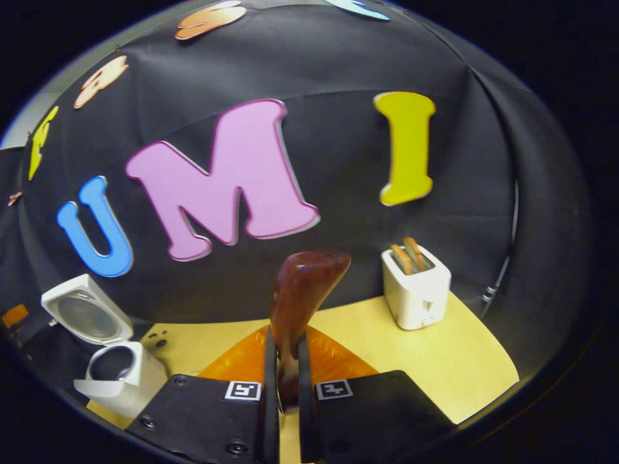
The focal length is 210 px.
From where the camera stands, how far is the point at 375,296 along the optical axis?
579 mm

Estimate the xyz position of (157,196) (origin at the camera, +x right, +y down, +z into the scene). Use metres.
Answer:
(-0.307, -0.087, 0.334)

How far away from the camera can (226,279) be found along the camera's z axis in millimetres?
473

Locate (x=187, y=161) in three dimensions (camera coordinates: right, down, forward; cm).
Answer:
(-22.7, -15.7, 32.2)

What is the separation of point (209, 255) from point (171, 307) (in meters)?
0.316

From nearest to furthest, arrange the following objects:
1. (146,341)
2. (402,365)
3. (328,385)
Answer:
1. (328,385)
2. (402,365)
3. (146,341)

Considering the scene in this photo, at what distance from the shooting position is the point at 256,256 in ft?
1.476

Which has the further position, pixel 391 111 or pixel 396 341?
pixel 396 341

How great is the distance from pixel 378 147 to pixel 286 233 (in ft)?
0.934

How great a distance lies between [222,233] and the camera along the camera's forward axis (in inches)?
15.81

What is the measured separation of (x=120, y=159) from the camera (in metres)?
0.277

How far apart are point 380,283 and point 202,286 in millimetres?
498

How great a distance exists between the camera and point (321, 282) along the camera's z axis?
0.298 ft

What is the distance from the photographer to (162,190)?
13.02 inches

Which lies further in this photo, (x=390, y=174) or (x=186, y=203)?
(x=390, y=174)

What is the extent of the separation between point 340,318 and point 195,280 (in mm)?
415

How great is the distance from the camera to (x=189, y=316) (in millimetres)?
544

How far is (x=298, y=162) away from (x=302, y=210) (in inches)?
4.22

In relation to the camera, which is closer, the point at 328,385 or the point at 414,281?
the point at 328,385

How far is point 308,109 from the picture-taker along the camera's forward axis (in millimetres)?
328

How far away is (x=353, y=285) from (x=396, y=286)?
144 mm

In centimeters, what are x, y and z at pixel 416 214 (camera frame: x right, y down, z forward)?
(27.8, -5.1, 48.2)

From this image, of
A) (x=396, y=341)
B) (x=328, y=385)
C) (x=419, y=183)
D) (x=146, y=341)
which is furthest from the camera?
(x=146, y=341)
